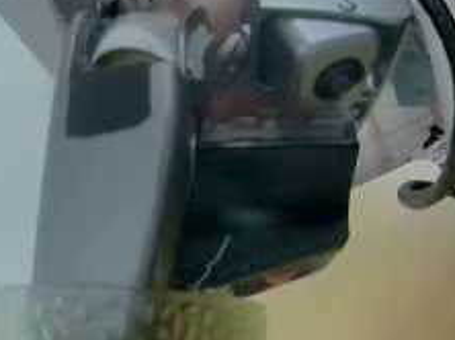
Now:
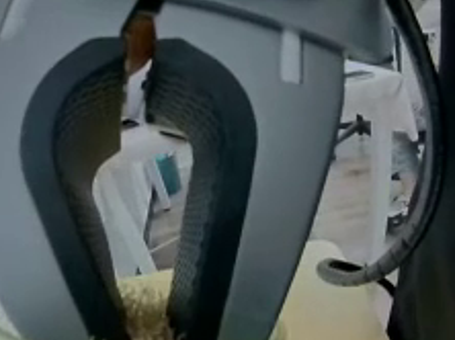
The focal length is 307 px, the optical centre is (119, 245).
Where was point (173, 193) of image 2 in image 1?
hidden
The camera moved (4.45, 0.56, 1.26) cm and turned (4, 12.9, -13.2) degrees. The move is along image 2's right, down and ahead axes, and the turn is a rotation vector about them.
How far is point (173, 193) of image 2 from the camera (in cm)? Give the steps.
In image 1: hidden, so can't triangulate
Depth by eye ≈ 215.4 cm
